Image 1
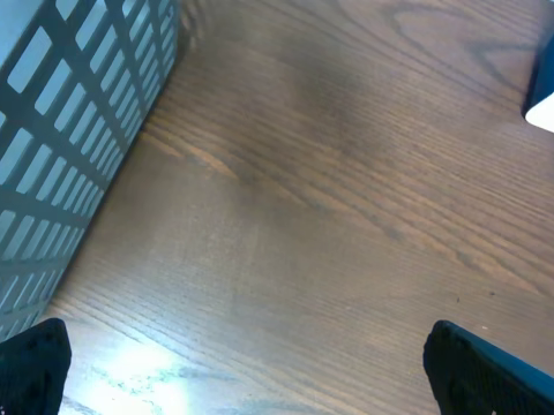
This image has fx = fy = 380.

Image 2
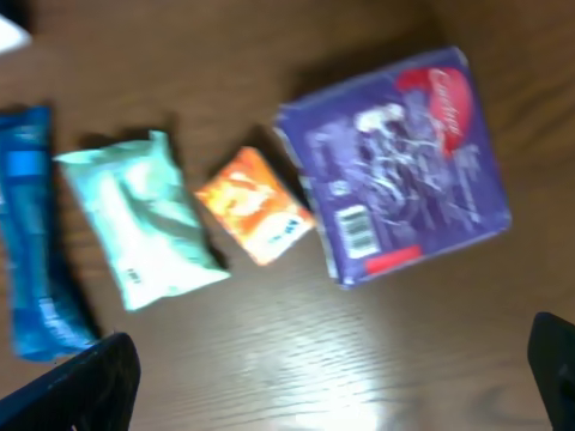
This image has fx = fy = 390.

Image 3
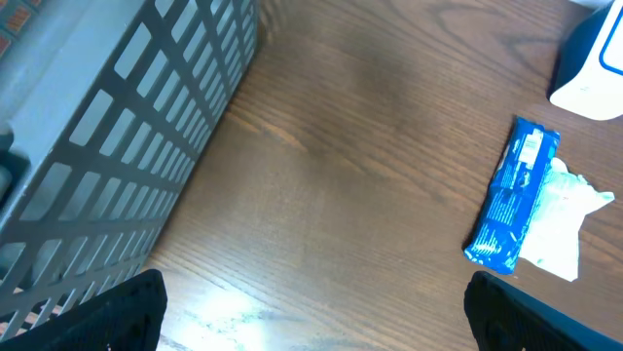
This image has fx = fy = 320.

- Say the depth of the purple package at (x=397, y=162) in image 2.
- 23.8 centimeters
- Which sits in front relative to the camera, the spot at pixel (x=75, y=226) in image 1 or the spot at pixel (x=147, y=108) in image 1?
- the spot at pixel (x=75, y=226) in image 1
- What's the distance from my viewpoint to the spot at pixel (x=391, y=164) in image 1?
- 41.4 centimeters
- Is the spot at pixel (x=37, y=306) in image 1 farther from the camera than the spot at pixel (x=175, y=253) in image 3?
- no
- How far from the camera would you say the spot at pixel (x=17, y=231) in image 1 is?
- 18.8 centimeters
